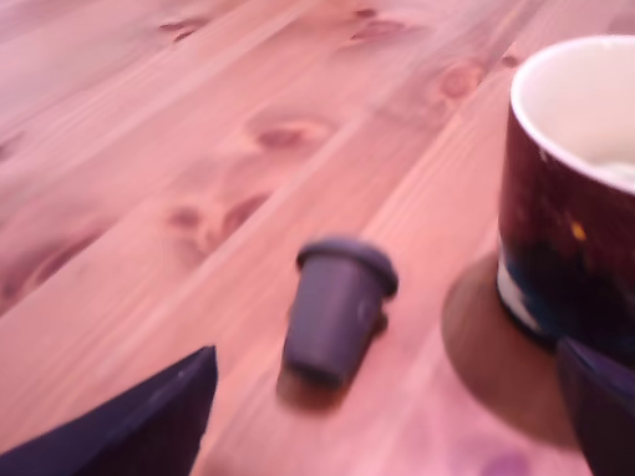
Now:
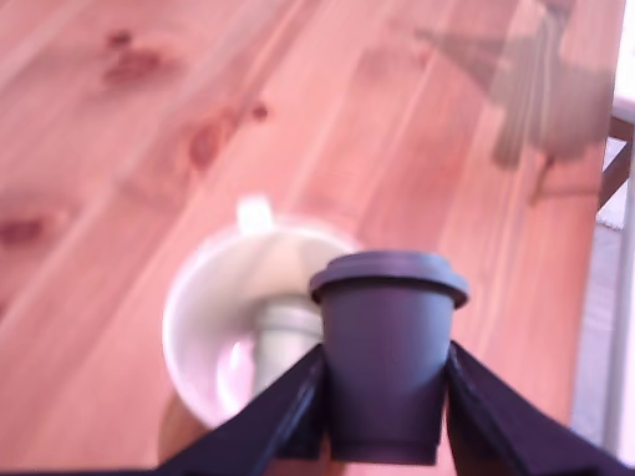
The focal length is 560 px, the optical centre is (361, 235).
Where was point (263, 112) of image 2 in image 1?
[513, 60]
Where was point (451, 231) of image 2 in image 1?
out of view
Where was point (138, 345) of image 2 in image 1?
[408, 236]
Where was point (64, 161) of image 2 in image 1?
[320, 91]
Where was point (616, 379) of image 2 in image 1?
out of view
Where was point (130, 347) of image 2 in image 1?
[398, 236]
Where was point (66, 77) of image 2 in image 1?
[319, 36]
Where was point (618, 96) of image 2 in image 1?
out of view
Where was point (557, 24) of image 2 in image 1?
out of view
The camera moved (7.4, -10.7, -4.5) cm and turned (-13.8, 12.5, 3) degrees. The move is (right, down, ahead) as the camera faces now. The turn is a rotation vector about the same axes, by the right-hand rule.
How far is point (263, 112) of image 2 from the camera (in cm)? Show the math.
Same point in image 1: (513, 60)
Lens distortion: small
Without the rotation = (513, 60) rotated by (13.8, -12.5, -3) degrees = (383, -100)
Disparity in y = -100 - 112 = -212 px
Pixels from centre = -100 - 235 = -335 px
Depth = (focal length * move down - pixels from centre * move ahead) / disparity = (560 * (-10.7) - (-335) * (-4.5)) / (-212) = (-5992 - 1507.5) / (-212) = -7499.5 / (-212) = 35.4 cm
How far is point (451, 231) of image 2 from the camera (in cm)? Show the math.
Same point in image 1: out of view, so can't triangulate
Depth by eye: about 32.7 cm
